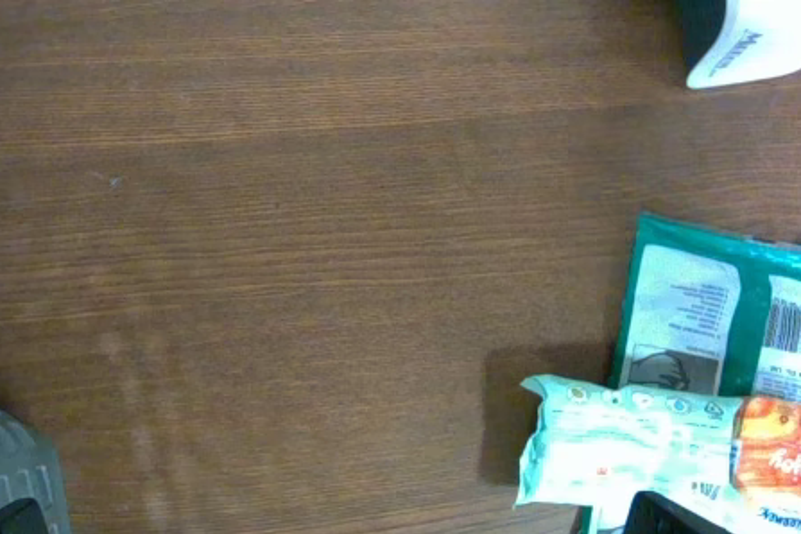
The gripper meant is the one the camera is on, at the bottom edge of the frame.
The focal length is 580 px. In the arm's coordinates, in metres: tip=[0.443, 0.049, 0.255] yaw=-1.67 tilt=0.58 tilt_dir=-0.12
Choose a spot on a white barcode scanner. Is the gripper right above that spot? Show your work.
White barcode scanner: at (755, 38)
Where the gripper would land: (332, 432)
Gap right in the picture ≈ 0.248 m
Gap up in the picture ≈ 0.233 m
Picture right, in the arm's axes = (cos(yaw), sin(yaw)) = (cos(-1.67), sin(-1.67)) = (-0.099, -0.995)
Picture up, in the arm's axes = (-sin(yaw), cos(yaw)) = (0.995, -0.099)
Move = gap right × picture right + gap up × picture up = 0.248 × (-0.099, -0.995) + 0.233 × (0.995, -0.099) = (0.207, -0.270) m
Target = tip + move = (0.443, 0.049) + (0.207, -0.270) = (0.650, -0.221) m
Length of the move = √(0.207² + (-0.270)²) = 0.340 m
Lined up (within 0.02 m)? 0.340 ≥ 0.02, so no
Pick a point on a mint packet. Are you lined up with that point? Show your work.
Mint packet: at (735, 307)
Where the gripper would land: (332, 432)
Gap right in the picture ≈ 0.247 m
Gap up in the picture ≈ 0.077 m
Picture right, in the arm's axes = (cos(yaw), sin(yaw)) = (cos(-1.67), sin(-1.67)) = (-0.099, -0.995)
Picture up, in the arm's axes = (-sin(yaw), cos(yaw)) = (0.995, -0.099)
Move = gap right × picture right + gap up × picture up = 0.247 × (-0.099, -0.995) + 0.077 × (0.995, -0.099) = (0.052, -0.253) m
Target = tip + move = (0.443, 0.049) + (0.052, -0.253) = (0.495, -0.204) m
Length of the move = √(0.052² + (-0.253)²) = 0.258 m
Lined up (within 0.02 m)? 0.258 ≥ 0.02, so no
